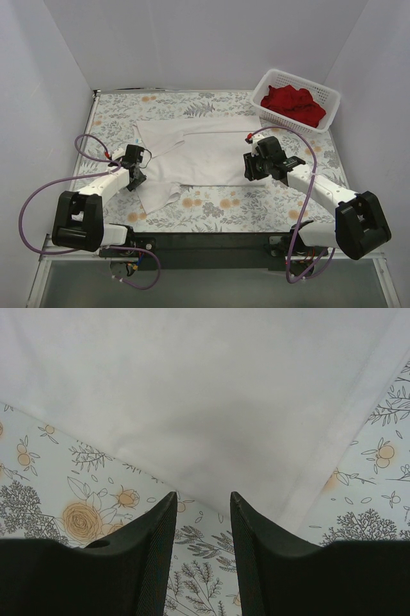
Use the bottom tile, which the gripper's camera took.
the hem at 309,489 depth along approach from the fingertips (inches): 1.1
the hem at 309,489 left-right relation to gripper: right
